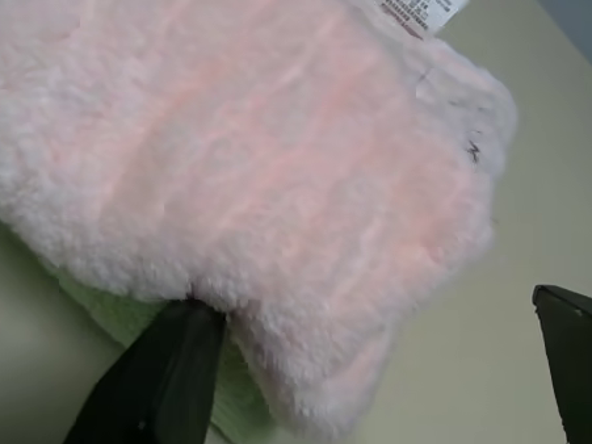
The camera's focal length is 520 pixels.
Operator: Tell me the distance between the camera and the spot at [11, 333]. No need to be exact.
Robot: 0.15 m
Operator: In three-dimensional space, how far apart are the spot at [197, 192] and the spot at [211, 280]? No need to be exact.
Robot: 0.02 m
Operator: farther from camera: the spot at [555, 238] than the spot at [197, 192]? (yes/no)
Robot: yes
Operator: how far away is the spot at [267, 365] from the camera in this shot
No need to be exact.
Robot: 0.12 m
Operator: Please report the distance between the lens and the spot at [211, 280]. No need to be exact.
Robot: 0.11 m
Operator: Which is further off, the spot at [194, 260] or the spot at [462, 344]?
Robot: the spot at [462, 344]
